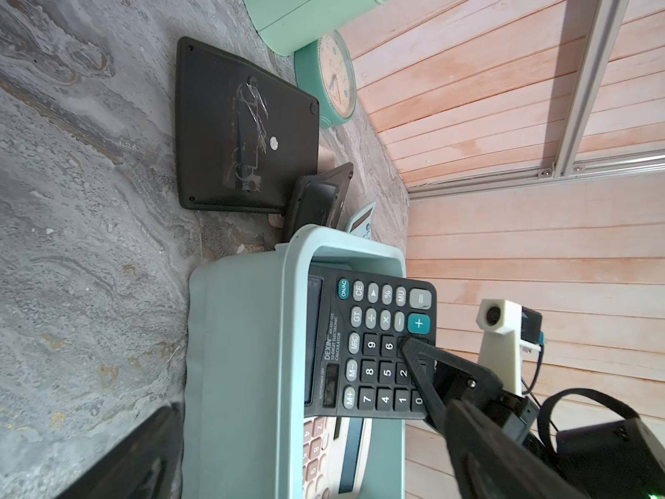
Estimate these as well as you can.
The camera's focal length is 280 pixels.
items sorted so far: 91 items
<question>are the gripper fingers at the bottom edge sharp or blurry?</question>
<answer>blurry</answer>
<question>In this image, is point (405, 223) over 60 cm away from the camera? Yes or no?</question>
<answer>yes</answer>
<question>How much farther off is the storage box at (240, 366) than point (519, 461)?</question>
<answer>11.8 cm</answer>
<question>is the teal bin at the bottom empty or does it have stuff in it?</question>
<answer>it has stuff in it, including calculators.</answer>
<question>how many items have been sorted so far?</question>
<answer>91 items have been sorted so far.</answer>
<question>What depth does the camera see the black calculator at (375, 346) at?</question>
<answer>22.9 cm</answer>
<question>What's the spatial distance between the black calculator at (375, 346) and point (419, 387)?</question>
<answer>5.0 cm</answer>
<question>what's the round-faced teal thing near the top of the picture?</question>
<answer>looks like a clock</answer>
